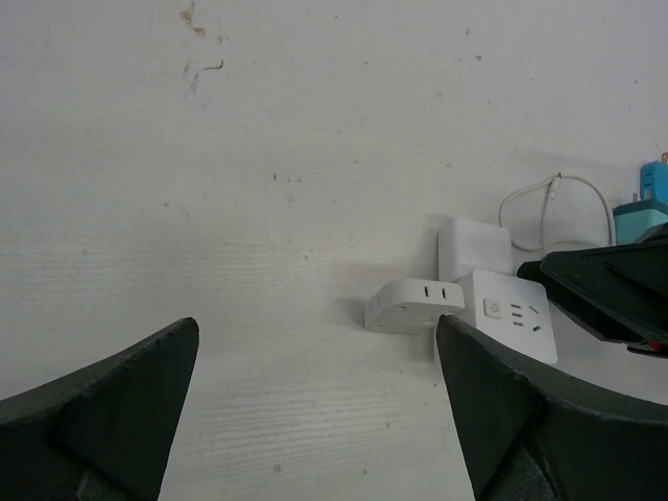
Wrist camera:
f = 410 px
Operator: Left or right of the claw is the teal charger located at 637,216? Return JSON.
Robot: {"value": "right"}
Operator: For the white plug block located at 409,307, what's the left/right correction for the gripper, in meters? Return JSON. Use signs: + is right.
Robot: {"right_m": 0.053}
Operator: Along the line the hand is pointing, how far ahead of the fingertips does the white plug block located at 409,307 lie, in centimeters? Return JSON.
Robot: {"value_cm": 6.8}
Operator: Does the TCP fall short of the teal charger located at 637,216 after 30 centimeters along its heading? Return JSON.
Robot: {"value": false}
